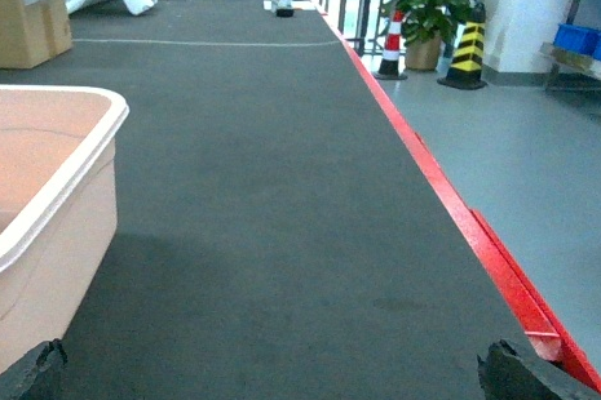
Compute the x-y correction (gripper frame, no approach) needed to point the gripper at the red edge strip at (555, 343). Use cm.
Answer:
The gripper should go 26.4 cm right and 22.3 cm down.
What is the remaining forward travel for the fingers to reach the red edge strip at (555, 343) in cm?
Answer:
Still 25.6 cm.
